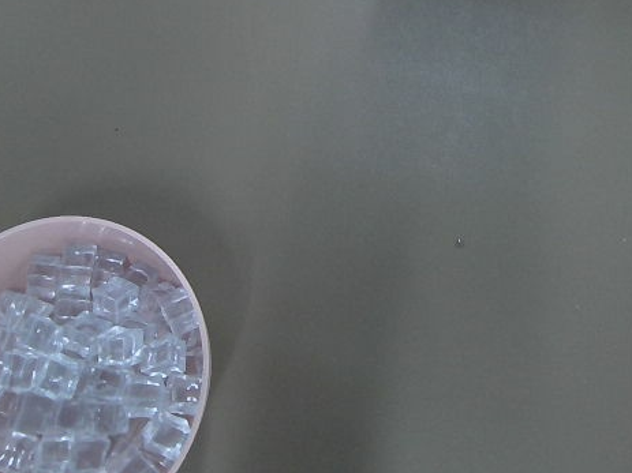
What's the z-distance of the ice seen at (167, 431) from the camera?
About 40.5 centimeters from the camera.
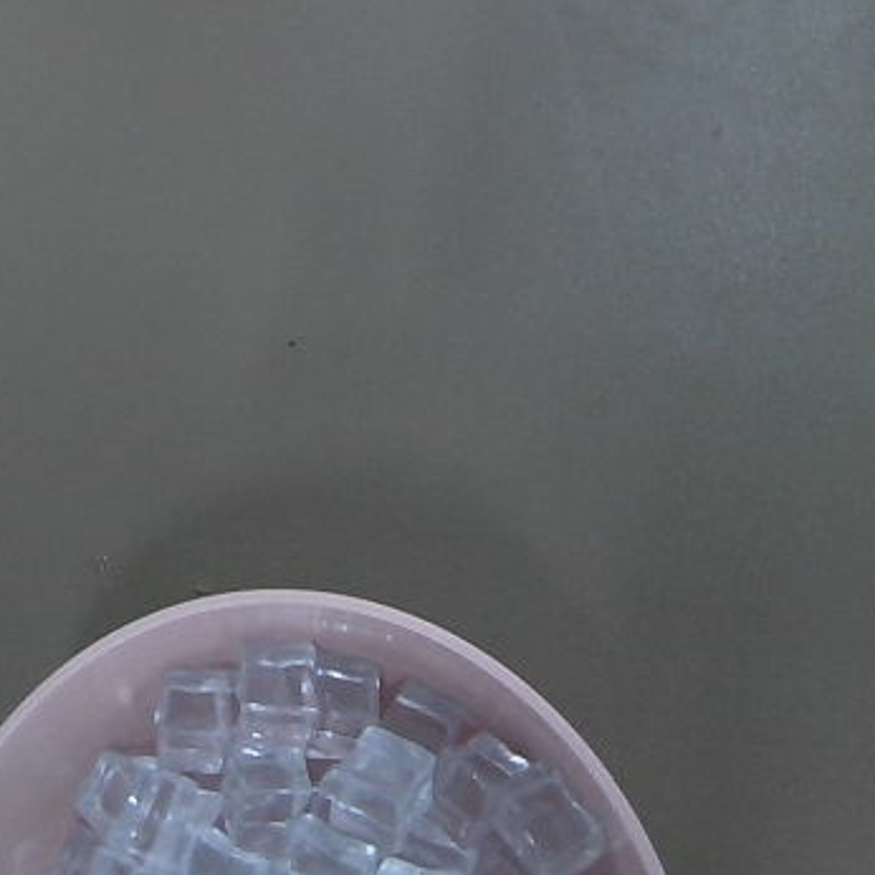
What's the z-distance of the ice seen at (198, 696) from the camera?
About 34.6 centimeters from the camera.
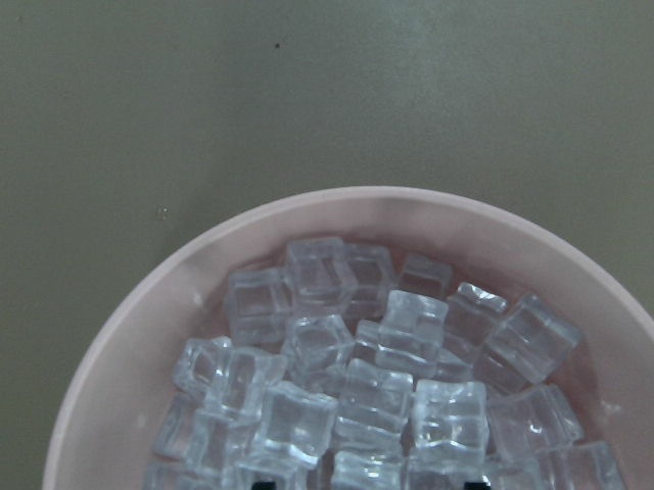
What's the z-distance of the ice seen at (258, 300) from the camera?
About 18.3 centimeters from the camera.
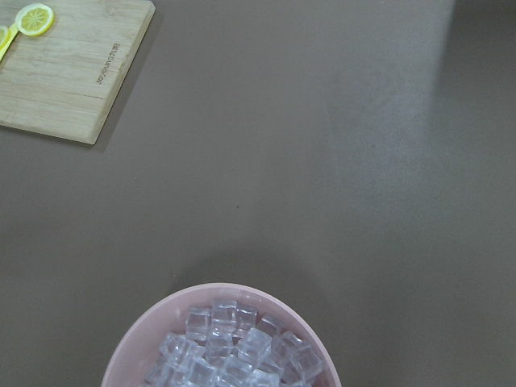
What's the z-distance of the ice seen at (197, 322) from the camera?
About 34.9 centimeters from the camera.
